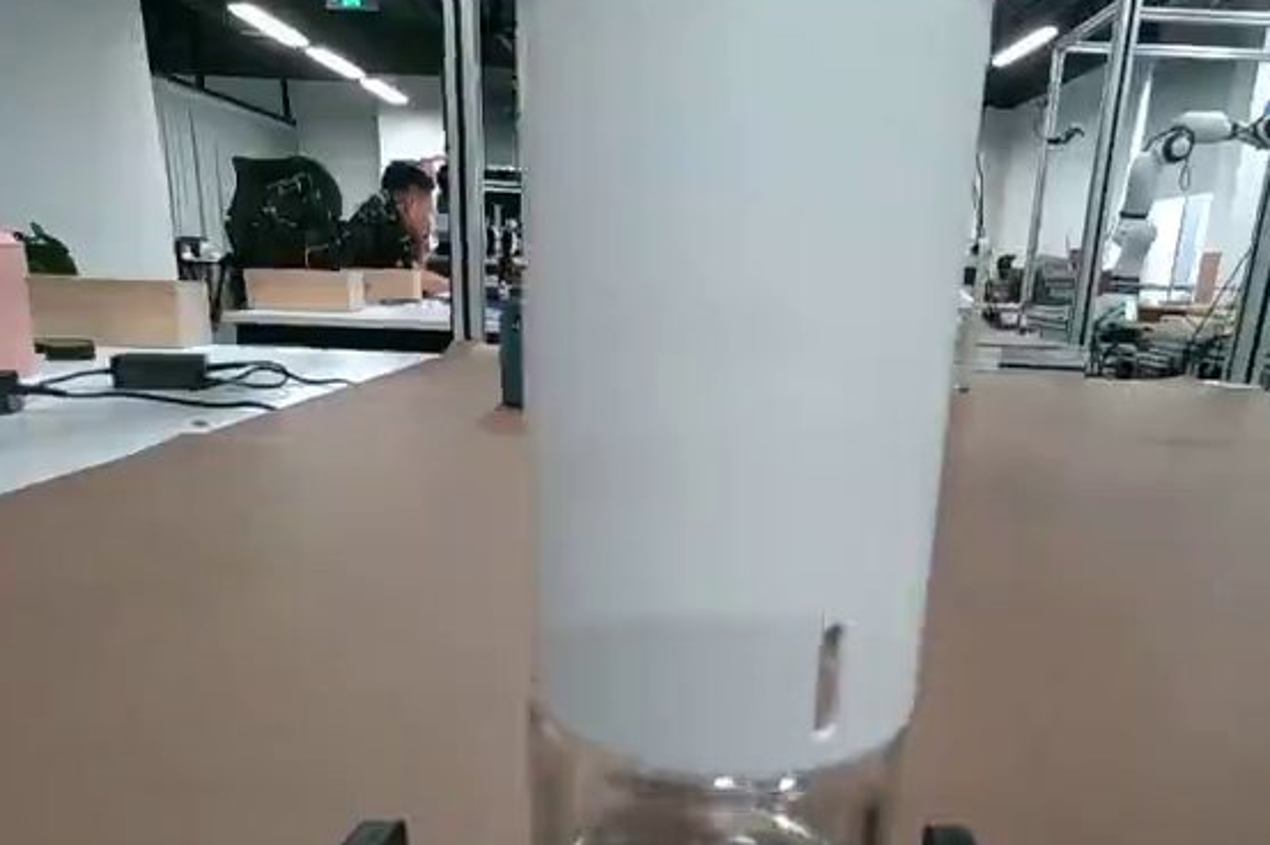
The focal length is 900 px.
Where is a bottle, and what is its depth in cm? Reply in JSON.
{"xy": [738, 407], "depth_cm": 10.5}
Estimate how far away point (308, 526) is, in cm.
44.5
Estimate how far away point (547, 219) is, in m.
0.11
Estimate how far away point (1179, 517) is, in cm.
54.4
